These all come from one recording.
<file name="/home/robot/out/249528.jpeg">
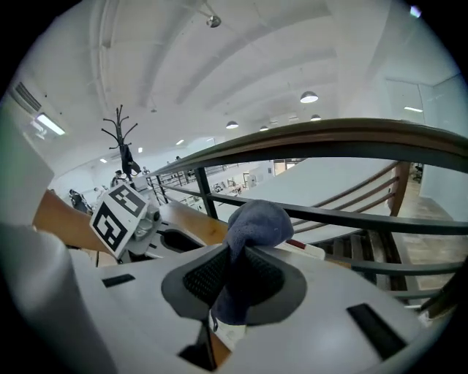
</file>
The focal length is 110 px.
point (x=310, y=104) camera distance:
4.86 m
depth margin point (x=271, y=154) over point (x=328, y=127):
0.11 m
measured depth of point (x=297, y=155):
0.22 m
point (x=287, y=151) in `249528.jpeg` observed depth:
0.23 m
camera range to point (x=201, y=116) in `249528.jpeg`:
5.32 m
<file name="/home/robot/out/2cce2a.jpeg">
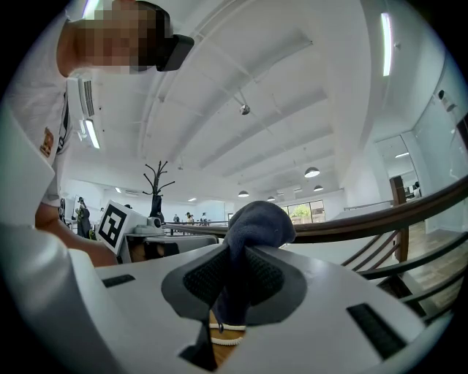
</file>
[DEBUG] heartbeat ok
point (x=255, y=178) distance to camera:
6.90 m
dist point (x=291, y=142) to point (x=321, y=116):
1.65 m
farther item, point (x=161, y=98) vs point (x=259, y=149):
Point (x=259, y=149)
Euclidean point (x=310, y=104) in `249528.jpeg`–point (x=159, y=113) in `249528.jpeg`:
8.20 m
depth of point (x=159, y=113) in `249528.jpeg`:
4.07 m
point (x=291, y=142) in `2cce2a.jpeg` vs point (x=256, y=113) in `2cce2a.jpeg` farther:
Point (x=291, y=142) in `2cce2a.jpeg`
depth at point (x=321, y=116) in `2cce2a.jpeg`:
2.86 m
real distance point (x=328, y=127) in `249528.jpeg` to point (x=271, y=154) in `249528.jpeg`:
0.14 m
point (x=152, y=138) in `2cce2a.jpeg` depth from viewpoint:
3.38 m
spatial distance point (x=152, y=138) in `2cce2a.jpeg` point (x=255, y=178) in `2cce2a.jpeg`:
5.79 m
